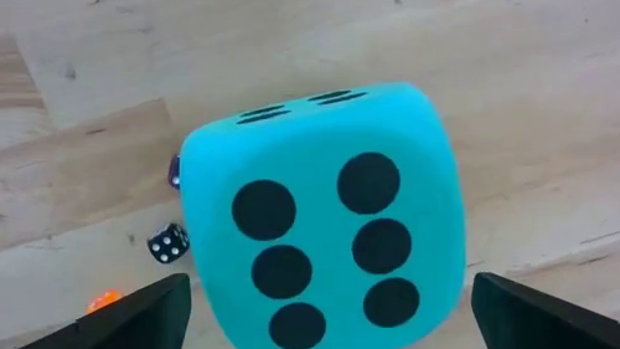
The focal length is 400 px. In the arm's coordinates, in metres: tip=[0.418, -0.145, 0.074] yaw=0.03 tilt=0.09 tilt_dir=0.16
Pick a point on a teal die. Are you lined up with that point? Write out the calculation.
Teal die: at (319, 220)
Going straight down, the gripper lands at: (332, 280)
Error right in the image ≈ -0.003 m
Error up in the image ≈ 0.018 m
Image right, in the arm's axes = (cos(yaw), sin(yaw)) = (cos(0.03), sin(0.03)) = (1.000, 0.030)
Image up, in the arm's axes = (-sin(yaw), cos(yaw)) = (-0.030, 1.000)
Move = error right × image right + error up × image up = -0.003 × (1.000, 0.030) + 0.018 × (-0.030, 1.000) = (-0.004, 0.018) m
Target = tip + move = (0.418, -0.145) + (-0.004, 0.018) = (0.414, -0.127) m
Length of the move = √((-0.004)² + 0.018²) = 0.018 m
Lined up (within 0.02 m)? 0.018 < 0.02, so yes
